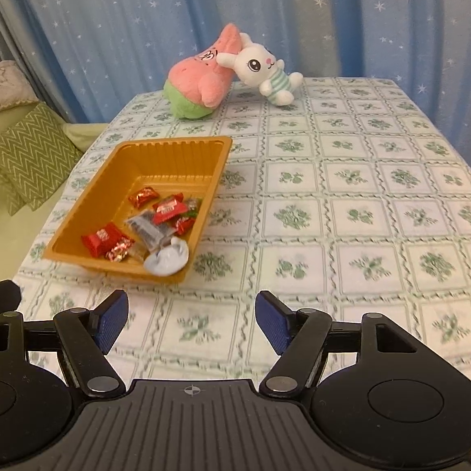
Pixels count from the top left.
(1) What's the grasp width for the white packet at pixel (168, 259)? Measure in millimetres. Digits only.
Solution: 30
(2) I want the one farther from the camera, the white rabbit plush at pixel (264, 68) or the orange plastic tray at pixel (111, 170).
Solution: white rabbit plush
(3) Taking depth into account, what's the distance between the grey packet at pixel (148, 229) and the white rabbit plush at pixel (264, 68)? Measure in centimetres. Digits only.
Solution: 43.9
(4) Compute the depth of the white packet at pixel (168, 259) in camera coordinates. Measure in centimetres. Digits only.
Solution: 30.9
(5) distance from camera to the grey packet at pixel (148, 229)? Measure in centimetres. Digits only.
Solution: 42.8
